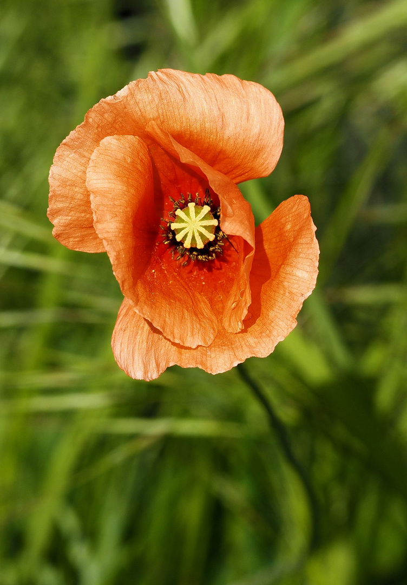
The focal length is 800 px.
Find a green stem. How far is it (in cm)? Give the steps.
Pixel: (286, 450)
Opposite edges: (242, 364), (317, 545)
Apparent size = √((317 − 242)² + (545 − 364)²) = 196 px
Real size ≈ 4.0 cm
Depth = focal length × real size ÷ apparent size = 800 × 4.0 ÷ 196 = 16.3 cm
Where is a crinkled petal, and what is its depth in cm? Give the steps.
Pixel: (181, 112)
Opposite edges: (50, 183), (273, 97)
Apparent size = √((273 − 50)² + (183 − 97)²) = 239 px
Real size ≈ 4.4 cm
Depth = focal length × real size ÷ apparent size = 800 × 4.4 ÷ 239 = 14.7 cm
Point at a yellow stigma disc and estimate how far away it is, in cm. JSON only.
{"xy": [194, 226], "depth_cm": 16.6}
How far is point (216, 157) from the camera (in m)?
0.16
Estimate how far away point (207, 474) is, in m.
0.25
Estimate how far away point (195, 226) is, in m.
0.17
